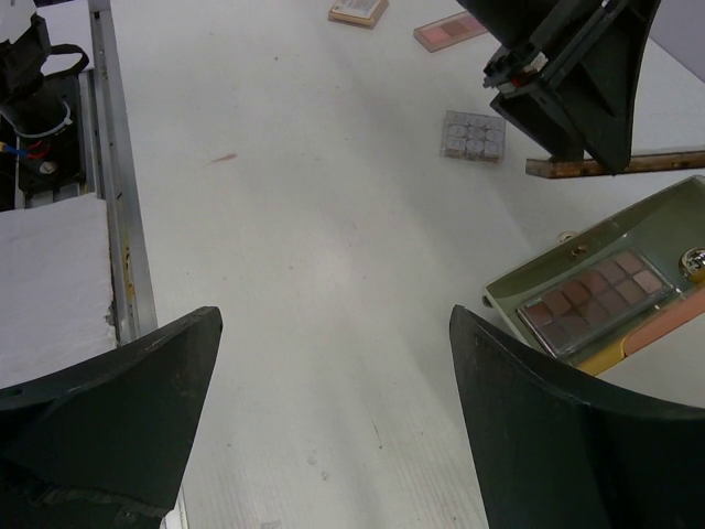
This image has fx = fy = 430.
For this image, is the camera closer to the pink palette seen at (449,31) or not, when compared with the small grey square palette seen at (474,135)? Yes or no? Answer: no
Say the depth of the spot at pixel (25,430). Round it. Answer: Roughly 0.06 m from the viewpoint.
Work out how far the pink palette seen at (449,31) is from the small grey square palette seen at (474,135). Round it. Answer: Approximately 0.21 m.
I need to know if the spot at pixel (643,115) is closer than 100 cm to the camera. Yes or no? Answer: yes
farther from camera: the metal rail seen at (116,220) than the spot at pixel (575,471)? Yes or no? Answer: yes
